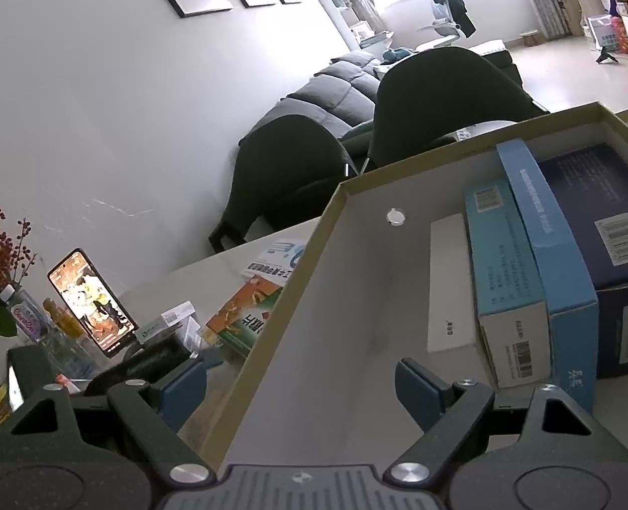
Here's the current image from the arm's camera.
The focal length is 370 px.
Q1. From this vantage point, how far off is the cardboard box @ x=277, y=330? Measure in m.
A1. 0.225 meters.

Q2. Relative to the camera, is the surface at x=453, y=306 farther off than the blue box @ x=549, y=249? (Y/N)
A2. Y.

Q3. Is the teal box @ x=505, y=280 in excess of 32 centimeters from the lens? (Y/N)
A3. N.

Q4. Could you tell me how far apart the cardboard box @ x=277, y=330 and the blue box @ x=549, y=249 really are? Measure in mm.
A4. 159 millimeters.

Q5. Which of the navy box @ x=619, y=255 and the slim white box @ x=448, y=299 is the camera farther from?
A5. The slim white box.

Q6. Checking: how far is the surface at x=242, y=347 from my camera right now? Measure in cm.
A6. 35.9 centimeters.

